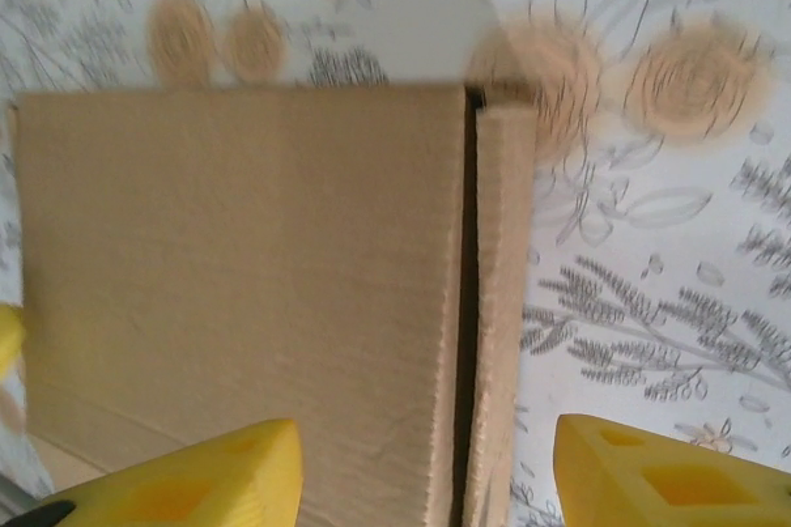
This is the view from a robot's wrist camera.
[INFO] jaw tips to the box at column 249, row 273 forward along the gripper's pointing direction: 0.060 metres.
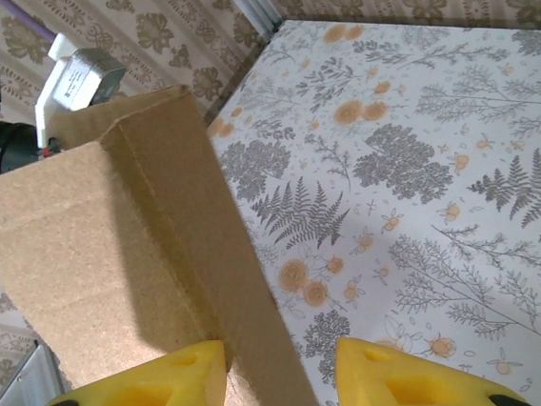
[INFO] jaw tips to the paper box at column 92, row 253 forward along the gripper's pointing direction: 0.014 metres.
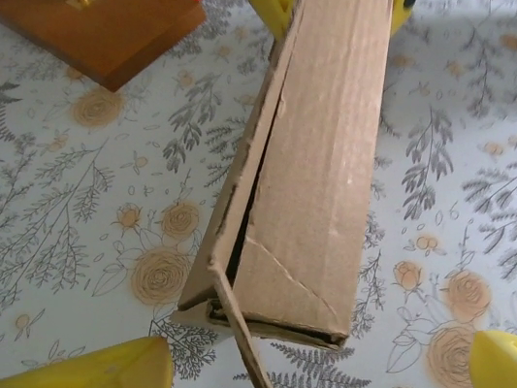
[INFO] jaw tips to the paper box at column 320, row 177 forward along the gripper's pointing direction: 0.039 metres.
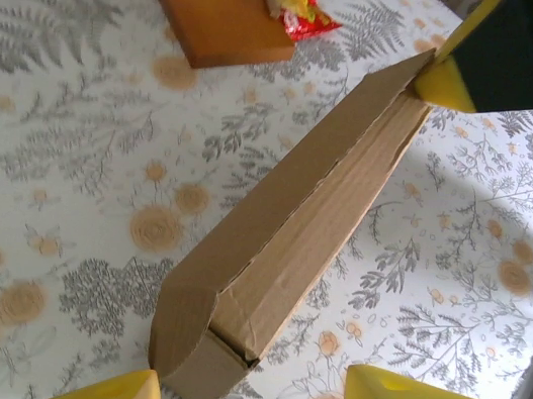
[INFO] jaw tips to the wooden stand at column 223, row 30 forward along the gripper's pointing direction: 0.392 metres.
